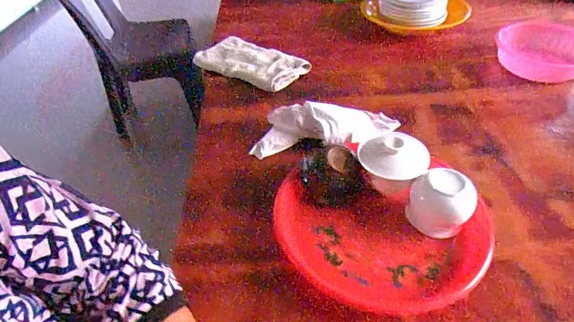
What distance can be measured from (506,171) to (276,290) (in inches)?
14.87

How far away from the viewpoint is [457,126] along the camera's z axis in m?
0.635

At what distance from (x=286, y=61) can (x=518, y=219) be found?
508 mm

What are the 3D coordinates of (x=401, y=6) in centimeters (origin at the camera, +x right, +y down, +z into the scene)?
(26.0, -35.2, 88.0)

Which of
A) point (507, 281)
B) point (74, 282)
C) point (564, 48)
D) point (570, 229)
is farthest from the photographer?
point (564, 48)

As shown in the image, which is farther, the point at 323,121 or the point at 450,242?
the point at 323,121

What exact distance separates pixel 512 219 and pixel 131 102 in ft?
3.913

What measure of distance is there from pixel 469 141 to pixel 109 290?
542 mm

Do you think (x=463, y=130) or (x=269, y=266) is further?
(x=463, y=130)

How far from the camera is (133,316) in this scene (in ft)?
0.974

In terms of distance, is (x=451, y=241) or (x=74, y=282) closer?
(x=74, y=282)

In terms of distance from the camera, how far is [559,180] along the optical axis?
0.544 meters

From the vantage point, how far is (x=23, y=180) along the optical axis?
0.257 meters

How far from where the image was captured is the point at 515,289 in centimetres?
41.7

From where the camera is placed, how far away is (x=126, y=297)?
0.991 ft

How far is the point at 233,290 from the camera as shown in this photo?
1.479ft

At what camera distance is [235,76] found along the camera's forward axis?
2.607 feet

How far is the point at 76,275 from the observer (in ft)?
0.939

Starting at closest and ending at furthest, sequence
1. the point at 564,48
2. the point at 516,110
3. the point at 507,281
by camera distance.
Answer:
1. the point at 507,281
2. the point at 516,110
3. the point at 564,48

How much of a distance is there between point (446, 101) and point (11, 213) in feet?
2.169

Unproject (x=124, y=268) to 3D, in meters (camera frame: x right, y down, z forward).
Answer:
(-0.130, 0.086, 0.309)

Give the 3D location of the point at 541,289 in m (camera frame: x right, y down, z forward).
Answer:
(0.277, 0.140, 0.420)

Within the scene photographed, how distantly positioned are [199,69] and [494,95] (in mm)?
599
